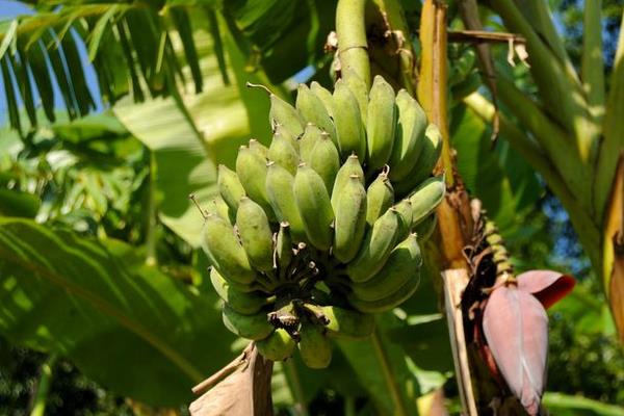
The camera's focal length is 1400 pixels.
The estimated depth of the unripe banana at (380,124) from the camera is 1.76 m.
Measured from the camera, the banana bunch is 1.64 m away.
The spot at (21,100) has a depth from the camera of 2.79 m.
